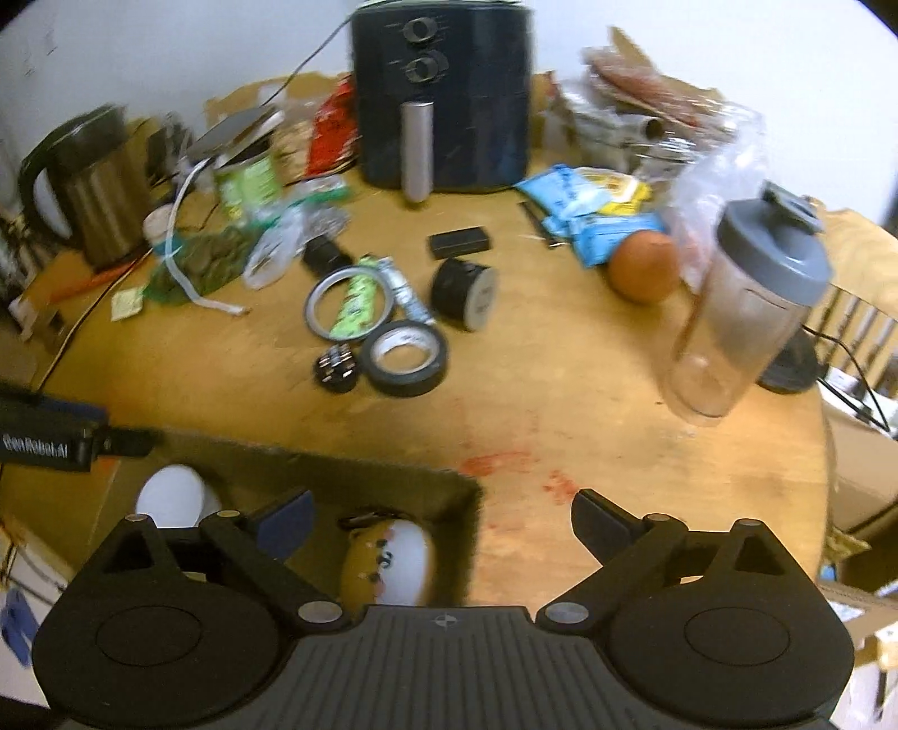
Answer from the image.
Relative to the black tape roll, the yellow-and-white animal-shaped case at x=393, y=559 in camera depth is closer.
The vertical direction in the picture that takes the black cylinder to the black air fryer is up.
The shaker bottle at x=741, y=315 is placed, relative to the black cylinder, to the right in this shot.
Carrying the shaker bottle at x=741, y=315 to the black plug means a horizontal move to the left in the frame.
the white bottle at x=172, y=497 is the destination; in depth from the camera, the black tape roll goes closer
Looking at the image, the orange at x=646, y=267 is positioned relative to the black air fryer in this vertical direction: down.
the depth move for the shaker bottle at x=741, y=315 to reach the black tape roll, relative to the camera, is farther
